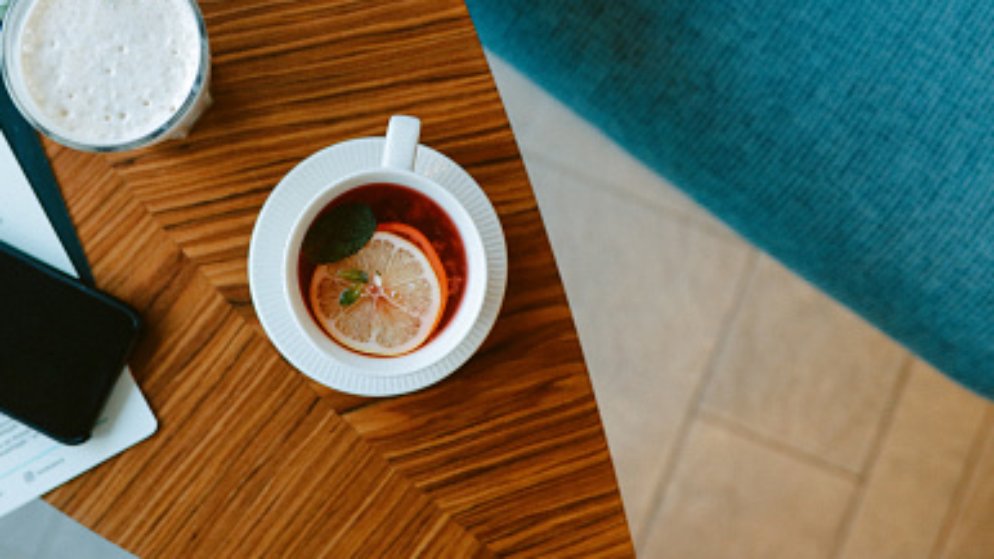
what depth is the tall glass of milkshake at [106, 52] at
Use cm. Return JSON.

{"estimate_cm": 67.9}

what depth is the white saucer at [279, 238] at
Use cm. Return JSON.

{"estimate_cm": 71.6}

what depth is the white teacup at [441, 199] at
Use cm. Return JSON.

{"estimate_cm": 67.8}

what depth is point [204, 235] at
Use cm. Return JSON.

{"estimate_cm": 72.9}

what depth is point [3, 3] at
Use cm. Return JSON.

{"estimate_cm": 67.7}

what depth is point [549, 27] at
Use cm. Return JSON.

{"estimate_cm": 86.9}

